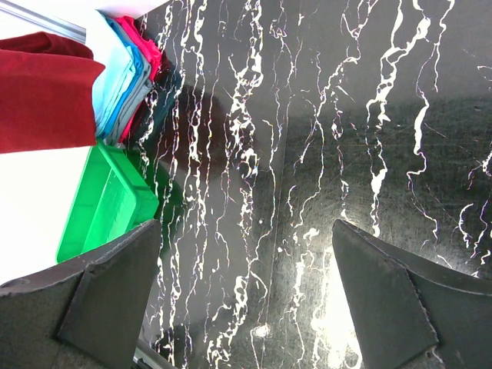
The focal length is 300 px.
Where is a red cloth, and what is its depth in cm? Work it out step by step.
Location: (48, 71)
Edges: (52, 34), (52, 148)
Size in pixels = 148 - 34 = 114 px
Physical size: about 19.3 cm
Distance = focal length * physical size / size in pixels = 300 * 19.3 / 114 = 50.8 cm
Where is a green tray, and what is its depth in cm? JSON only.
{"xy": [113, 201], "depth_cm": 72.3}
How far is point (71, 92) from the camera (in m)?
0.532
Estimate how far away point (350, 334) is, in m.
0.336
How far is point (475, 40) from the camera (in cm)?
27.7
